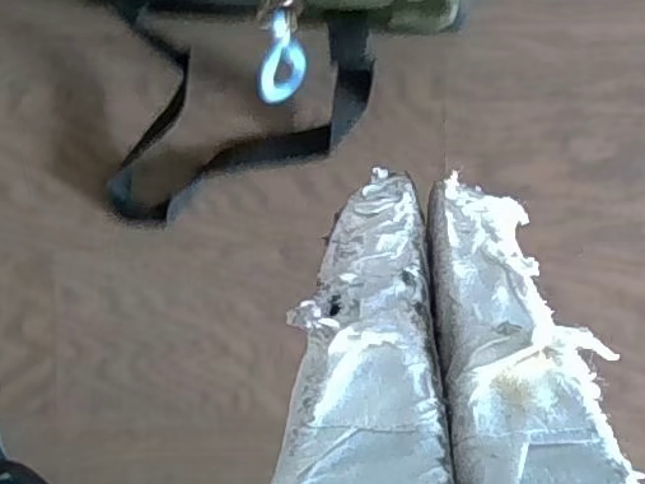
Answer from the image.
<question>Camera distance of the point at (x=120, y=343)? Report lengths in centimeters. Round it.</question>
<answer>About 64 centimeters</answer>
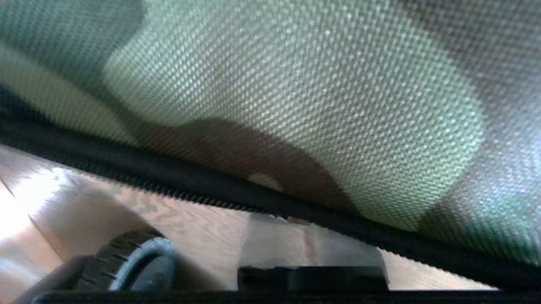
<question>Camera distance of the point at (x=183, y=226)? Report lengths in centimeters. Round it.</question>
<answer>About 41 centimeters</answer>
